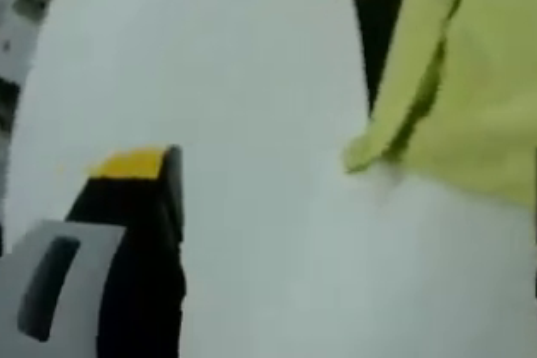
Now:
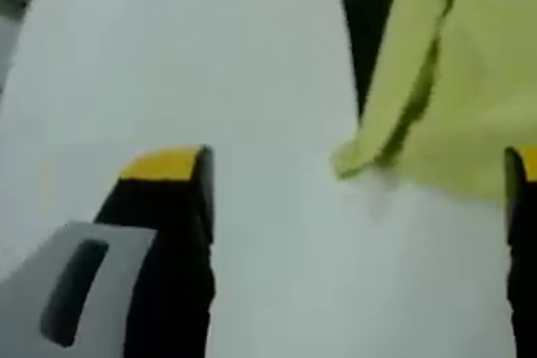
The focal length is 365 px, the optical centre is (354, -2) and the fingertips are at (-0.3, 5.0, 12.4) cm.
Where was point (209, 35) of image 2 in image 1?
[224, 36]
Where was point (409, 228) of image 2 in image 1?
[418, 224]
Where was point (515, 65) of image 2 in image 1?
[518, 66]
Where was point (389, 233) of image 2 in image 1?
[396, 228]
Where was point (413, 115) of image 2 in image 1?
[419, 113]
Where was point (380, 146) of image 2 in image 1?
[388, 141]
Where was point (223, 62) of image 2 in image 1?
[237, 63]
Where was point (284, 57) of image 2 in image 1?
[298, 57]
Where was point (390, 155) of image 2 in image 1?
[397, 151]
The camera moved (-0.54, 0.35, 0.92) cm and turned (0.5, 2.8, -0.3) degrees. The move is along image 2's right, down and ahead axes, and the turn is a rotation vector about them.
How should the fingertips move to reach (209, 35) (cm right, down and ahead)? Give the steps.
In image 1: (224, 36)
Lens distortion: small
Corrected for the turn = (224, 36) rotated by (-0.5, -2.8, 0.3) degrees = (203, 39)
Shift in x = 203 - 209 = -6 px, too small to triangulate
Estimated depth ≈ 30.5 cm
Right of the camera ≈ -12.9 cm
Down from the camera ≈ 3.2 cm
From the fingertips = (right, down, depth) - fingertips = (-12.9, 3.2, 30.5) - (-0.3, 5.0, 12.4) = (-12.6, -1.8, 18.1) cm
Would closing now pinch that exact spot? no
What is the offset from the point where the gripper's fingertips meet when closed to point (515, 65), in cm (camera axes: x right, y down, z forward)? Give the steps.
In image 1: (518, 66)
Lens distortion: noticeable, but triangulation still works here
Corrected for the turn = (518, 66) rotated by (-0.5, -2.8, 0.3) degrees = (497, 69)
Shift in x = 497 - 515 = -18 px
Pixels from centre = 497 - 354 = 143 px
Depth = (focal length × move right - pixels from centre × move ahead) / shift = (365 × (-0.54) - 143 × 0.92) / (-18) = (-197.1 - 131.56) / (-18) = -328.66 / (-18) = 18.3 cm
Right of the camera ≈ 8.8 cm
Down from the camera ≈ 3.7 cm
From the fingertips = (right, down, depth) - fingertips = (8.8, 3.7, 18.3) - (-0.3, 5.0, 12.4) = (9.1, -1.3, 5.9) cm
Would closing now pinch that exact spot? no
